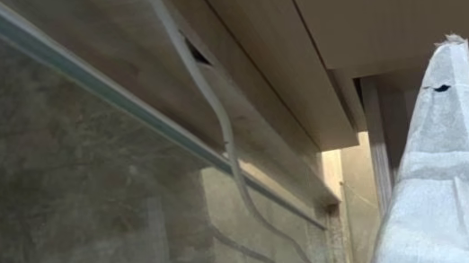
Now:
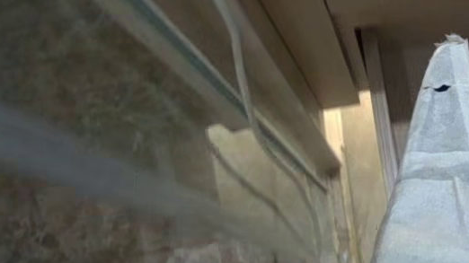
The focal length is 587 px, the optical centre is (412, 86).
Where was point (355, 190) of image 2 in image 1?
[354, 226]
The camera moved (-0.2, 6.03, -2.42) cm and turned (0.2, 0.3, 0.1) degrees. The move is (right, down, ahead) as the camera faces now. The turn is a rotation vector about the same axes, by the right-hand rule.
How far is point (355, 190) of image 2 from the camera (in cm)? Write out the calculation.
Same point in image 1: (354, 226)
Lens distortion: small
Without the rotation = (354, 226) rotated by (-0.2, -0.3, -0.1) degrees = (351, 228)
Parallax in y = 228 − 190 = 38 px
Pixels from centre = 228 − 86 = 142 px
Depth = (focal length × move down − pixels from centre × move ahead) / parallax = (587 × 6.03 − 142 × (-2.42)) / 38 = (3539.61 − (-343.64)) / 38 = 3883.25 / 38 = 102.2 cm
